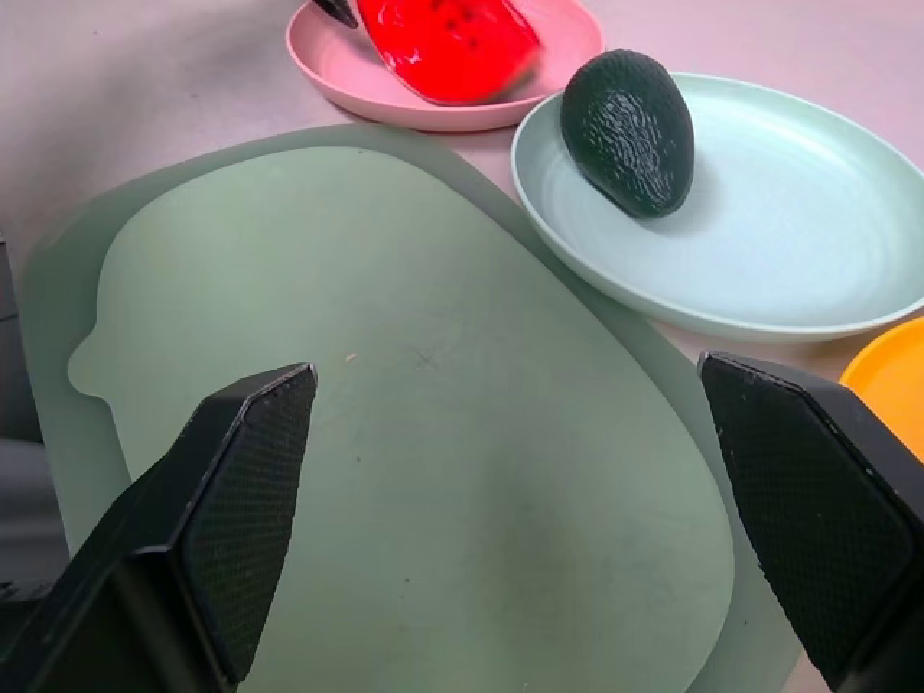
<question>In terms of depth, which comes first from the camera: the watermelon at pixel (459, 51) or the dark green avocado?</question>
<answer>dark green avocado</answer>
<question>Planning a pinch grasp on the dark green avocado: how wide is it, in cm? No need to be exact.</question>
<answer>6</answer>
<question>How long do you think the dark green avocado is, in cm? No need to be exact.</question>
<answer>8</answer>
